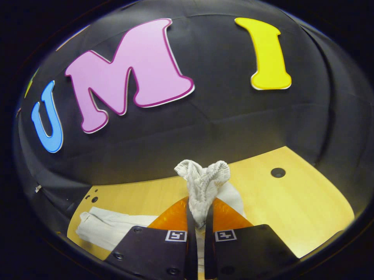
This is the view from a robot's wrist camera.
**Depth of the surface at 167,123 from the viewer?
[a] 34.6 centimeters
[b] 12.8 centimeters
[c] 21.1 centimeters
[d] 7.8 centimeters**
a

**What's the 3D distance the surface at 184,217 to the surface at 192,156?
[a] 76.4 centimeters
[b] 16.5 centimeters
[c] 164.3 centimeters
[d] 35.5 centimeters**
d

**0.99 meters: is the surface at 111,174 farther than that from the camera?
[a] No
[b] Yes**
a

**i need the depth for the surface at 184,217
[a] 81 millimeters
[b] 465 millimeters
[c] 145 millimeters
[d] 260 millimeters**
a

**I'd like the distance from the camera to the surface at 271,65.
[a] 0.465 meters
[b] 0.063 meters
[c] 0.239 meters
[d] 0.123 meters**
c

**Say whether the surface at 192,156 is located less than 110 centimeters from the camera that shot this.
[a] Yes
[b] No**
a

